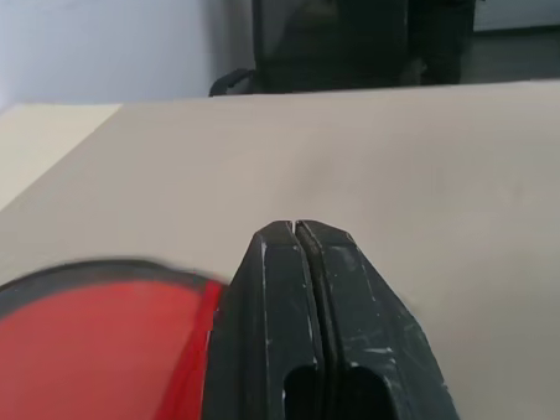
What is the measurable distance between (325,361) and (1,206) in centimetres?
51.3

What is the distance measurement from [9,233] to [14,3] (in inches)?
20.68

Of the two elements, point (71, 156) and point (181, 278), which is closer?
point (181, 278)

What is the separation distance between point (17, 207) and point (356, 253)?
48.4 cm

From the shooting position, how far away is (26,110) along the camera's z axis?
2.441 ft

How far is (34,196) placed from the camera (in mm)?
496

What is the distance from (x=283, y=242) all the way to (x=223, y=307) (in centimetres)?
1.6

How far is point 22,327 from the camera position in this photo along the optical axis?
30.3 centimetres

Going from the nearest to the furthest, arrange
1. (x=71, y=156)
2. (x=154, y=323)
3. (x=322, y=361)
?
(x=322, y=361) → (x=154, y=323) → (x=71, y=156)

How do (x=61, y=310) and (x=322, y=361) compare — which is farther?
(x=61, y=310)

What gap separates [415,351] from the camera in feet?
0.216

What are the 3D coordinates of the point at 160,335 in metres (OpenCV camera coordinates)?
(-0.071, 0.074, 0.289)

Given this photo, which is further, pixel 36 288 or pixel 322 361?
pixel 36 288

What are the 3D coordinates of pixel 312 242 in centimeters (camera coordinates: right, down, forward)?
(0.5, 0.6, 8.5)

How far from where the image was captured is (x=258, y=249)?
8.1cm

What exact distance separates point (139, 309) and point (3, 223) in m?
0.235

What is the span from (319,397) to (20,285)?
33.7 cm

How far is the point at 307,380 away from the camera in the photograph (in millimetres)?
62

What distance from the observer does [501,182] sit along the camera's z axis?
1.312 ft

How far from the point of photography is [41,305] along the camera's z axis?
0.321m

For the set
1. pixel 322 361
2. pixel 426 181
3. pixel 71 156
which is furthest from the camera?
pixel 71 156

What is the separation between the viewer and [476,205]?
379 mm

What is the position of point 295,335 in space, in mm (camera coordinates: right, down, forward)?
(2, 16, 65)
